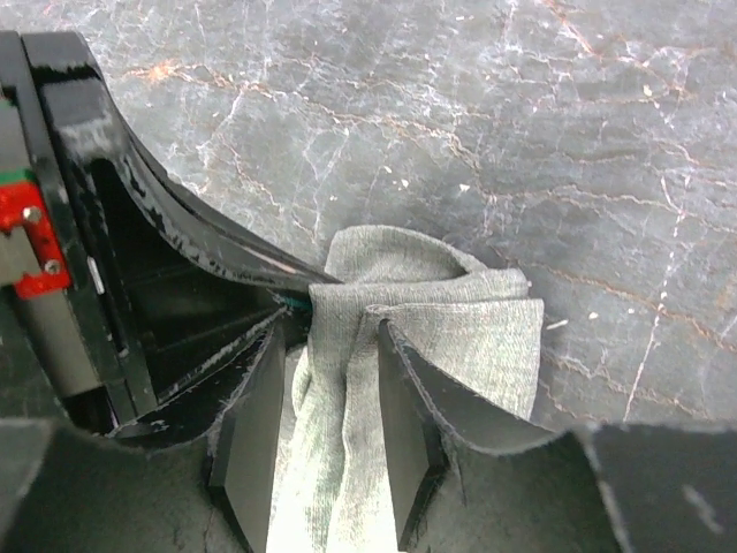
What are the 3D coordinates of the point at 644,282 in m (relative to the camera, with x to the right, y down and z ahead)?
(0.102, 0.002, 0.191)

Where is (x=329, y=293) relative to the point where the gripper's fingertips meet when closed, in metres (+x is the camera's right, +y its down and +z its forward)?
(-0.001, -0.012, 0.013)

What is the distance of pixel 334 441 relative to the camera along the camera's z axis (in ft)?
0.587

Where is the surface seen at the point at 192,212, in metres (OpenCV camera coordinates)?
(-0.045, -0.016, 0.124)

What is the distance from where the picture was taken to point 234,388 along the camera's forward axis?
9.3cm

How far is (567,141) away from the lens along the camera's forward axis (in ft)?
0.682

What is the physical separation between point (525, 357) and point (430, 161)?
93 millimetres

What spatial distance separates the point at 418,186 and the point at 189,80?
0.151 meters

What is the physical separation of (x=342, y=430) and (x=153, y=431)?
0.384 feet

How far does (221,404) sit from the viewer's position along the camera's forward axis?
3.34 inches

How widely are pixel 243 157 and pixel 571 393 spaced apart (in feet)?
0.612

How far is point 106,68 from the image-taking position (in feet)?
0.973

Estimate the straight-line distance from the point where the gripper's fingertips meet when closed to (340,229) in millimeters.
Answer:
90

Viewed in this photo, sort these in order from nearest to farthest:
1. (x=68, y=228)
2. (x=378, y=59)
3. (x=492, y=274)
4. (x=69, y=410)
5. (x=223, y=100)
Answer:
1. (x=68, y=228)
2. (x=69, y=410)
3. (x=492, y=274)
4. (x=378, y=59)
5. (x=223, y=100)

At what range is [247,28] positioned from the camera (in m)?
0.269

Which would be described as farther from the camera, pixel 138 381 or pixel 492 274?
pixel 492 274

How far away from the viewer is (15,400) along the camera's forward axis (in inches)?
3.24

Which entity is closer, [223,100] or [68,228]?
[68,228]

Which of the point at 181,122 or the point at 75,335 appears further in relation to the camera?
the point at 181,122

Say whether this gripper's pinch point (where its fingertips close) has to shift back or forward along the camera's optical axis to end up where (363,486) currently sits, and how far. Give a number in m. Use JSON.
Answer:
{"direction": "forward", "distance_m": 0.025}

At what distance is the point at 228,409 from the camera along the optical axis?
0.082 m

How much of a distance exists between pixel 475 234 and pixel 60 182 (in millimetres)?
169

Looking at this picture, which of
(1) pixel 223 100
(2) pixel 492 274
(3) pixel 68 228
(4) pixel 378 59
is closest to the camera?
(3) pixel 68 228

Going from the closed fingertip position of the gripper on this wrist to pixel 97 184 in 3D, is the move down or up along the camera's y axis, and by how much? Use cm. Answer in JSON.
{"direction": "up", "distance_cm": 3.3}

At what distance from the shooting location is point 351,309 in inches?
6.63

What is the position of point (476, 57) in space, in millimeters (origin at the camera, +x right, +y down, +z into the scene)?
(48, -98, 226)

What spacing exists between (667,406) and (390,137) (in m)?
0.153
